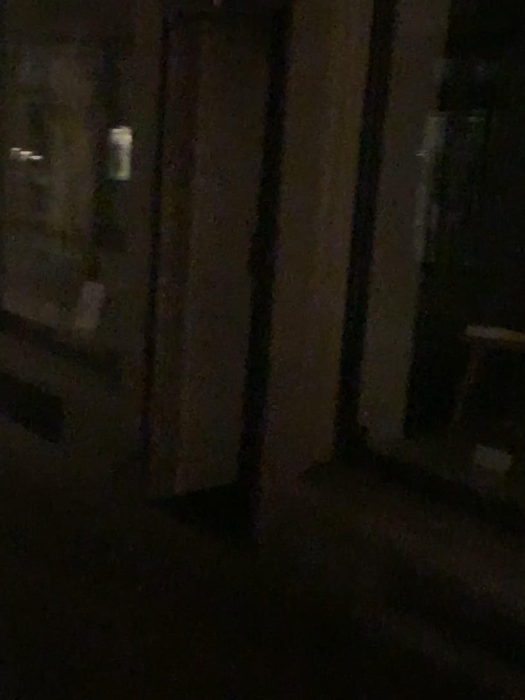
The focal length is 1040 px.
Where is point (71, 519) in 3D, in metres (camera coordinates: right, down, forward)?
(-0.82, 0.73, 4.49)

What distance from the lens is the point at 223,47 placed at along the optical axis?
4.41 m

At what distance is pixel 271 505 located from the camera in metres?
3.89

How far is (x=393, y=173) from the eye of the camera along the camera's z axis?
3.76 metres

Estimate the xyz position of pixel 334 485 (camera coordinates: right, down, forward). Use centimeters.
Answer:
(25, 47, 367)

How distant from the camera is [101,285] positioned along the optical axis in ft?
15.6

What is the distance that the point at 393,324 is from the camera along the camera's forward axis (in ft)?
13.0

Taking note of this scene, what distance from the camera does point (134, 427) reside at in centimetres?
463

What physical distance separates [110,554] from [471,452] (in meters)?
1.45

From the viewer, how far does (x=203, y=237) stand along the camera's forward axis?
4584 millimetres

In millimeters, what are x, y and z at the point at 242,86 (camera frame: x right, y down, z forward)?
(-88, -1158, 4512)

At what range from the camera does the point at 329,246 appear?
3646 millimetres

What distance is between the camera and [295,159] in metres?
3.65
